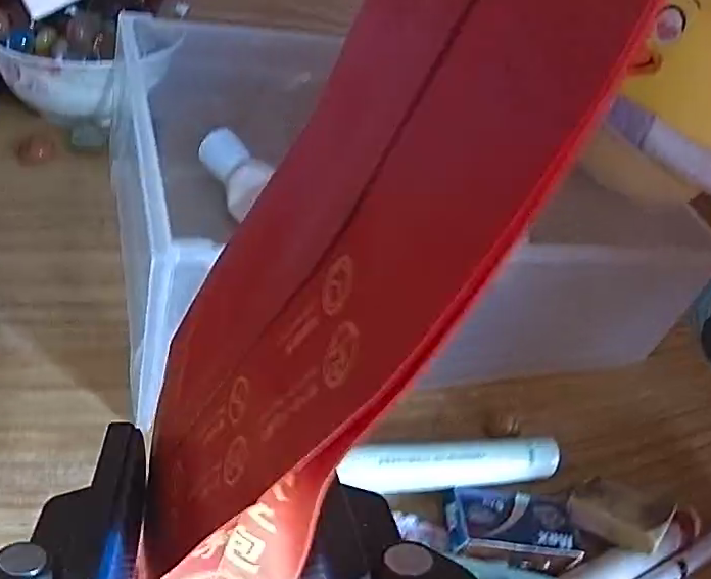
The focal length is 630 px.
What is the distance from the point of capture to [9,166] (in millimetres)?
265

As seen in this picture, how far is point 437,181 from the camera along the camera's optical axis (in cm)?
6.3

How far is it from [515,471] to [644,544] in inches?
2.25

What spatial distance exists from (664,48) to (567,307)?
0.770 ft

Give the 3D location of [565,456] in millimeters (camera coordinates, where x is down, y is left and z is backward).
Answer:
(67, -88, -241)

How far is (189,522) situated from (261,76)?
24.3cm

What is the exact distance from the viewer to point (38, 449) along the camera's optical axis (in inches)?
6.82

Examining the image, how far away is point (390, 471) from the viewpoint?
0.197 meters

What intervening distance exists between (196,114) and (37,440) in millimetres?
180

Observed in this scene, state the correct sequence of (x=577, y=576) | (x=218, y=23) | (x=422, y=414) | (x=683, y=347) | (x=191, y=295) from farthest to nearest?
1. (x=218, y=23)
2. (x=683, y=347)
3. (x=422, y=414)
4. (x=577, y=576)
5. (x=191, y=295)

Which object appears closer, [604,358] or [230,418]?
[230,418]

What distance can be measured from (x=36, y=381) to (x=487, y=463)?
0.158m

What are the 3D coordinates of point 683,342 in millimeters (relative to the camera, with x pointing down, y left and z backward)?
(30, -193, -328)

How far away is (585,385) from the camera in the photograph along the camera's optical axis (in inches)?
10.84

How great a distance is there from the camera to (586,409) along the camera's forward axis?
26.4cm

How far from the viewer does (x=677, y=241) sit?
28.2cm

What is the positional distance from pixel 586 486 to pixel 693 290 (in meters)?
0.109

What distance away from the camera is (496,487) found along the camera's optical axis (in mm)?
217

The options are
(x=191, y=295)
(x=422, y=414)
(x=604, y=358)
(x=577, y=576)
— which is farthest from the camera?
(x=604, y=358)

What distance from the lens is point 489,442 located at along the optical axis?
0.712 feet

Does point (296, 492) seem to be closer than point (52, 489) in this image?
Yes

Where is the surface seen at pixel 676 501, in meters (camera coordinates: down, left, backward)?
(0.090, -0.146, -0.240)

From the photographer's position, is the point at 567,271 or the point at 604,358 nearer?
the point at 567,271
